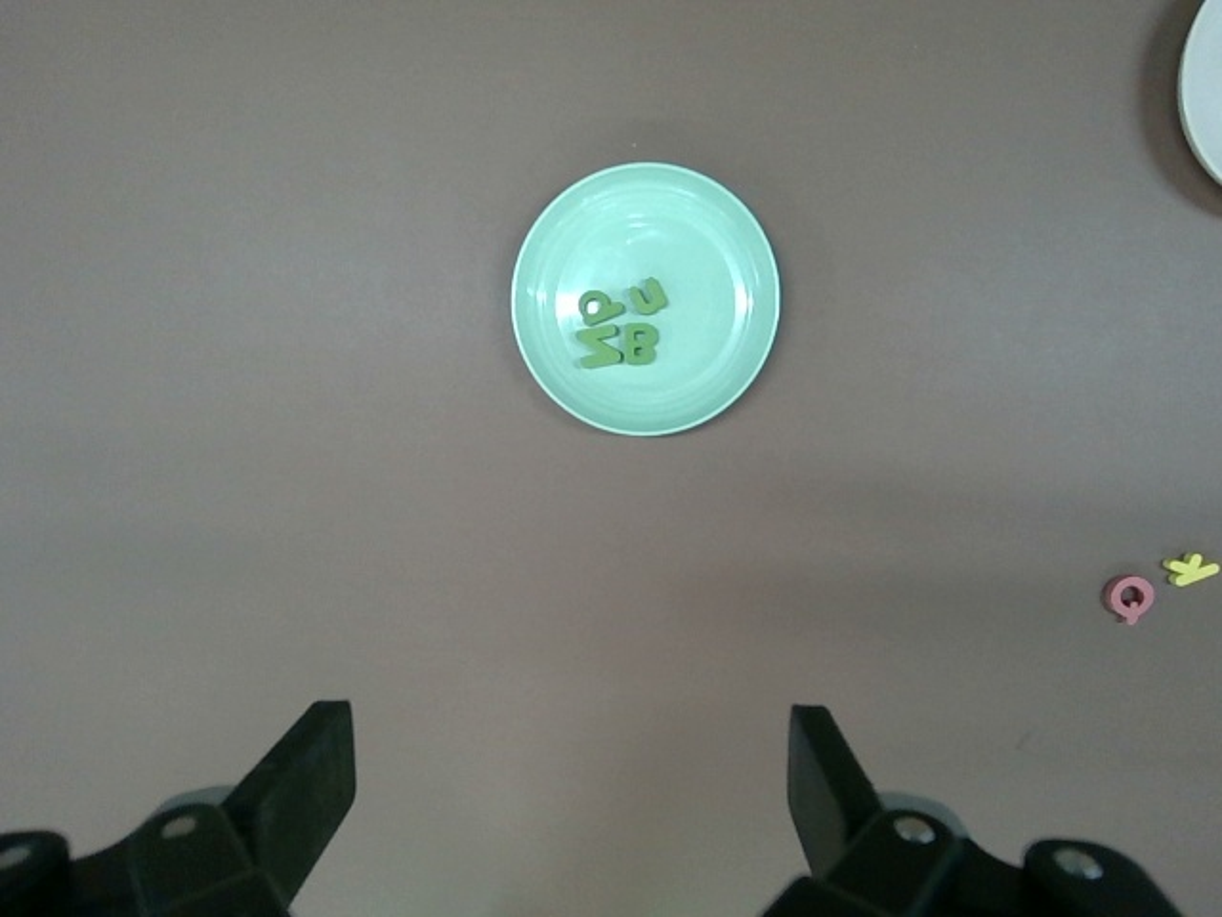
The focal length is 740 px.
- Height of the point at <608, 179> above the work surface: 1.9 cm
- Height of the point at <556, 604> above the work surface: 0.0 cm
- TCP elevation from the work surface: 43.1 cm
